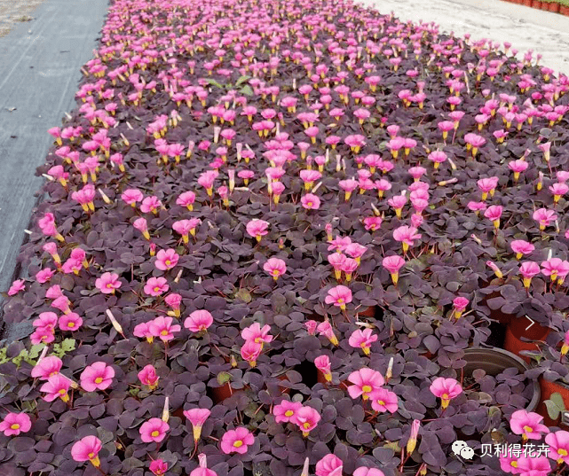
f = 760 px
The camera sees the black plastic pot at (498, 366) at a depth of 37.2 inches.
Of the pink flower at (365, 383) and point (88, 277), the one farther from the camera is point (88, 277).
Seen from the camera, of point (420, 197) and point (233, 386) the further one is point (420, 197).
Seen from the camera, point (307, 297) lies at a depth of 39.9 inches.
